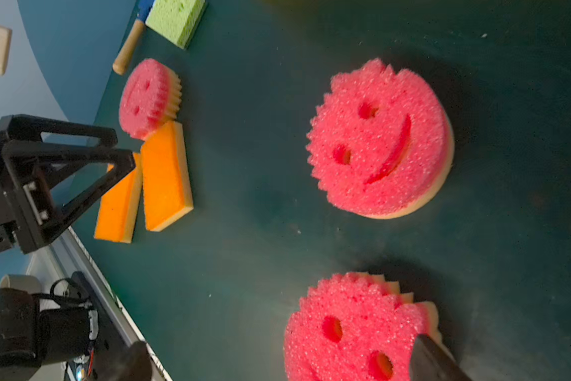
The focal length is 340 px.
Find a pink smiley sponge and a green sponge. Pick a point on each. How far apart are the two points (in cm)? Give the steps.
Pink smiley sponge: at (151, 93), depth ~ 45.0 cm
Green sponge: at (178, 7), depth ~ 48.8 cm
Gap across the image ~ 12.5 cm
Depth gap = 48.8 - 45.0 = 3.8 cm
Distance = sqrt(gap across the image**2 + depth gap**2) = sqrt(12.5**2 + 3.8**2) = 13.1 cm
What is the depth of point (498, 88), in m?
0.23
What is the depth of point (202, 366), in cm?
34.1
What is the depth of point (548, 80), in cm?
21.2
